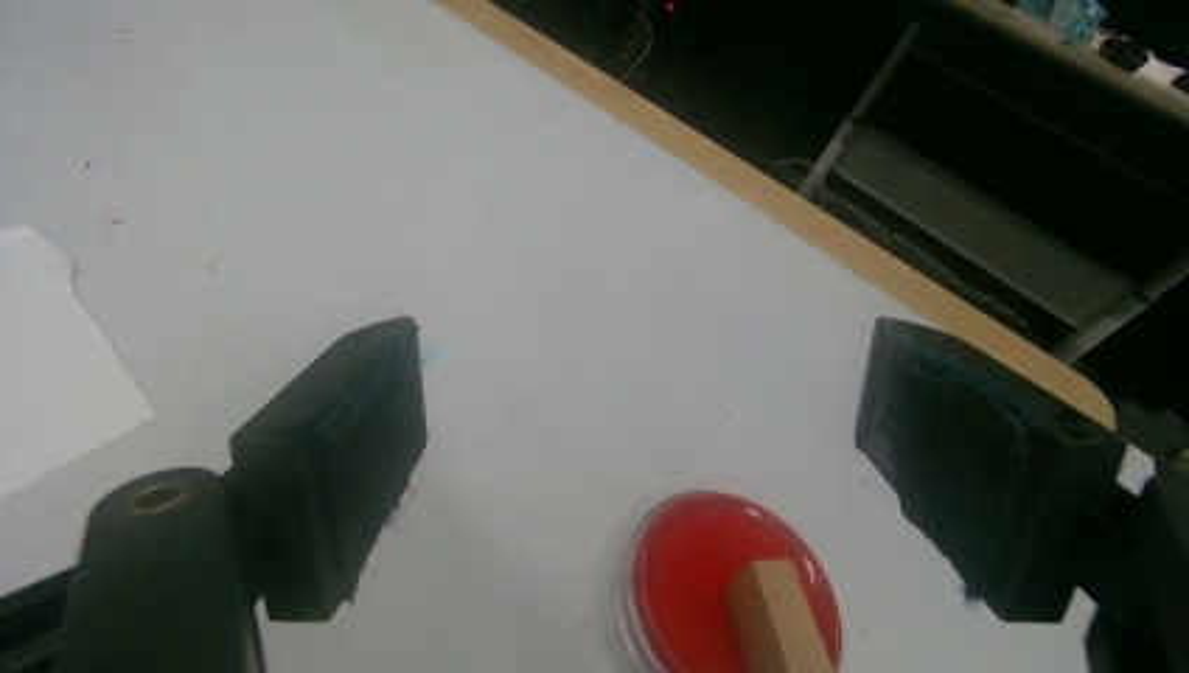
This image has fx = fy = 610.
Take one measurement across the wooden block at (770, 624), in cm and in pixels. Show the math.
True size ≈ 2.5 cm
Opposite edges: (735, 638), (809, 610)
Size in pixels = sqrt((809 - 735)^2 + (638 - 610)^2) = 79 px
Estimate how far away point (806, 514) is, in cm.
25.8
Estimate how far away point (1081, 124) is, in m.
1.257
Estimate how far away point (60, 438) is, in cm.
18.8
